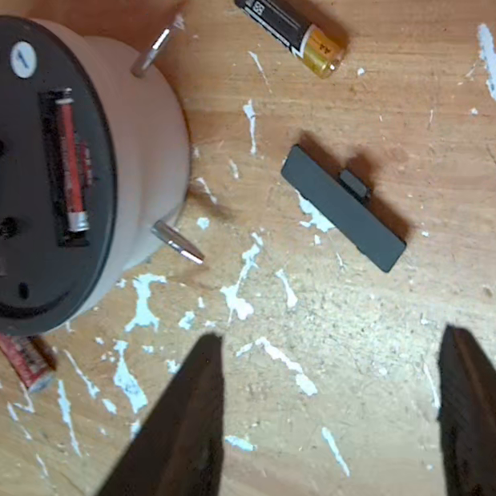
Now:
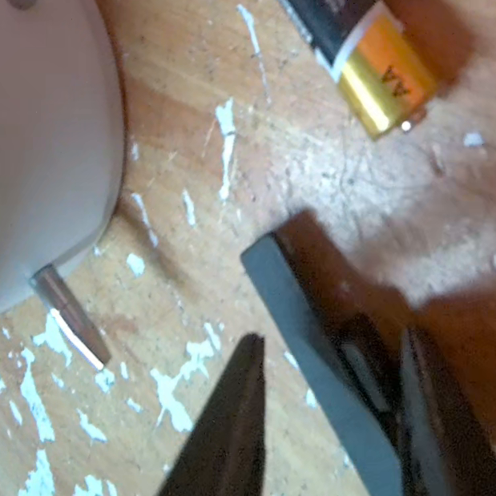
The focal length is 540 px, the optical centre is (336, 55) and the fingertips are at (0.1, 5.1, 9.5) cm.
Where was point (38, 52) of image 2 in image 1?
[150, 100]
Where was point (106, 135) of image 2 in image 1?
[182, 145]
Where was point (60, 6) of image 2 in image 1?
[153, 77]
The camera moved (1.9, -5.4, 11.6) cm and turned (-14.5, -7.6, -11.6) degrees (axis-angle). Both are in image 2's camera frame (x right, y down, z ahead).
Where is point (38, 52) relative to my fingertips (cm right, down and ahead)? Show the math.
Match in image 1: (150, 100)
Lens distortion: small
Without the rotation = (150, 100) rotated by (14.5, 7.6, 11.6) degrees = (233, -67)
Disparity in x = 233 - 38 = 195 px
Pixels from centre = 233 - 336 = -103 px
Depth = (focal length · move right - pixels from centre · move ahead) / disparity = (540 · 1.9 - (-103) · 11.6) / 195 = (1026 - (-1194.8)) / 195 = 2220.8 / 195 = 11.4 cm
Right of the camera = (x - centre x) · depth / focal length = (38 - 336) · 11.4 / 540 = -6.3 cm
Down from the camera = (y - centre y) · depth / focal length = (52 - 55) · 11.4 / 540 = -0.1 cm
From the fingertips = (right, down, depth) - fingertips = (-6.3, -0.1, 11.4) - (0.1, 5.1, 9.5) = (-6.4, -5.2, 1.9) cm
Would closing now pinch that exact spot? no
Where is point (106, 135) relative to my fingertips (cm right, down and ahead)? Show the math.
Match in image 1: (182, 145)
Lens distortion: small
Without the rotation = (182, 145) rotated by (14.5, 7.6, 11.6) degrees = (257, -17)
Disparity in y = -17 - 135 = -152 px
Pixels from centre = -17 - 55 = -72 px
Depth = (focal length · move down - pixels from centre · move ahead) / disparity = (540 · (-5.4) - (-72) · 11.6) / (-152) = (-2916 - (-835.2)) / (-152) = -2080.8 / (-152) = 13.7 cm
Right of the camera = (x - centre x) · depth / focal length = (106 - 336) · 13.7 / 540 = -5.8 cm
Down from the camera = (y - centre y) · depth / focal length = (135 - 55) · 13.7 / 540 = 2.0 cm
From the fingertips = (right, down, depth) - fingertips = (-5.8, 2.0, 13.7) - (0.1, 5.1, 9.5) = (-5.9, -3.1, 4.2) cm
Would closing now pinch that exact spot? no
